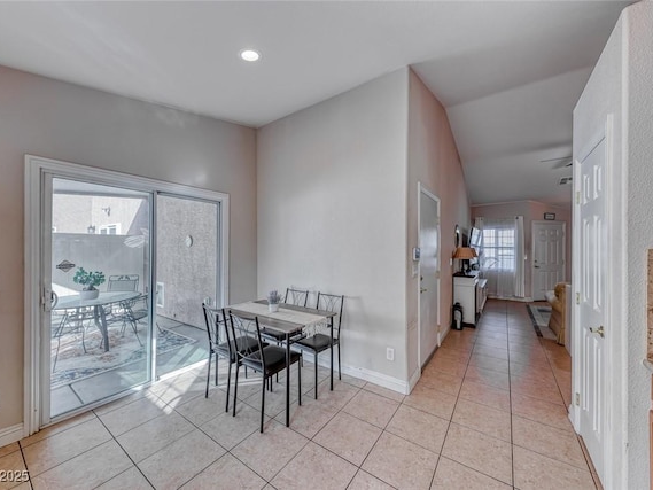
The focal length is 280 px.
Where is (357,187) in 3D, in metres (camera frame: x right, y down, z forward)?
(0.33, -0.60, 2.93)

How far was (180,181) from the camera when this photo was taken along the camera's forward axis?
3.15 m

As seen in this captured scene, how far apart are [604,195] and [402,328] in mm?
1753

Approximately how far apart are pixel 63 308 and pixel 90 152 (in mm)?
1369

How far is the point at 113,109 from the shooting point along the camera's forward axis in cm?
265

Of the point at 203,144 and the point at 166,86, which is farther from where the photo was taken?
the point at 203,144

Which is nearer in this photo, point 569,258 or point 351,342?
point 351,342

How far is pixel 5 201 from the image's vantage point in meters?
2.12

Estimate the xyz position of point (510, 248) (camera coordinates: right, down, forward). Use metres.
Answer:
(4.91, 0.09, 7.35)

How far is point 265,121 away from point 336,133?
3.74 ft

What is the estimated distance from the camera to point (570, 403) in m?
2.36

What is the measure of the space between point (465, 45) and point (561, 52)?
3.07 feet

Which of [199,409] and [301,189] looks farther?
[301,189]

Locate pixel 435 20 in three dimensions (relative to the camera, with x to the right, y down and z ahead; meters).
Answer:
(0.78, -1.60, 1.96)

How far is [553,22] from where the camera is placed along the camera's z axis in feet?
6.65

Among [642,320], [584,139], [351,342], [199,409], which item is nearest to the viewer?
[642,320]

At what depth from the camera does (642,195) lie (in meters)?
1.35

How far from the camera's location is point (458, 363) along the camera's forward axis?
3.29 metres

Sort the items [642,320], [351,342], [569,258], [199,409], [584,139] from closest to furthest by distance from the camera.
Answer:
1. [642,320]
2. [584,139]
3. [199,409]
4. [351,342]
5. [569,258]

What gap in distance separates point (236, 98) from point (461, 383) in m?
3.79

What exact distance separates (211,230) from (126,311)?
125cm

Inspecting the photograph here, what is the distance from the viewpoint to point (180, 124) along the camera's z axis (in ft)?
10.3

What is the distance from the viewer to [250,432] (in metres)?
2.13
